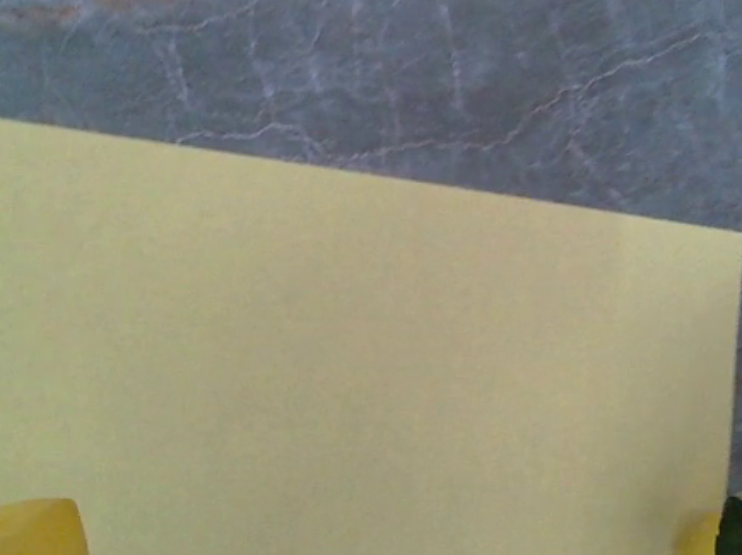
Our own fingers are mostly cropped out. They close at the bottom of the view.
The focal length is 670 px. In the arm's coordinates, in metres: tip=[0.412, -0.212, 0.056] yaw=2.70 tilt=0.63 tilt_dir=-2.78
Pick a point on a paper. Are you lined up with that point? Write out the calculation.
Paper: pixel (382, 432)
Where the gripper would land if it went straight down: (301, 459)
Error right in the image ≈ 0.017 m
Error up in the image ≈ 0.002 m
Image right, in the arm's axes = (cos(yaw), sin(yaw)) = (cos(2.70), sin(2.70)) = (-0.904, 0.427)
Image up, in the arm's axes = (-sin(yaw), cos(yaw)) = (-0.427, -0.904)
Move = error right × image right + error up × image up = 0.017 × (-0.904, 0.427) + 0.002 × (-0.427, -0.904) = (-0.016, 0.005) m
New position = tip + move = (0.412, -0.212) + (-0.016, 0.005) = (0.396, -0.207) m
Length of the move = √((-0.016)² + 0.005²) = 0.017 m
Lined up (within 0.02 m)? 0.017 < 0.02, so yes
